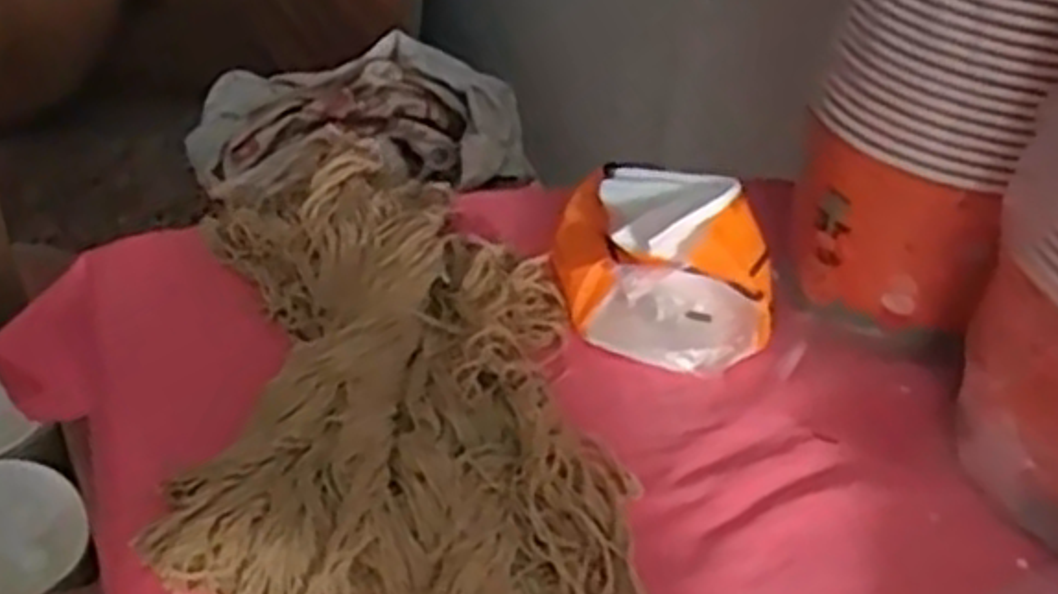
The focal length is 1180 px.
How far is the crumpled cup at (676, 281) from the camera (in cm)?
72.6
